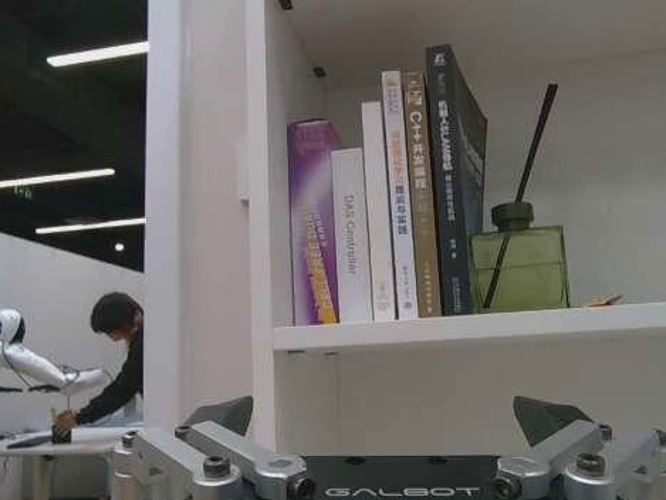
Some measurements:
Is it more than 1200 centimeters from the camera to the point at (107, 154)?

No.

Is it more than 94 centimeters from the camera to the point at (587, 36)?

No.

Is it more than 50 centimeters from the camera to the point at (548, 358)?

Yes.

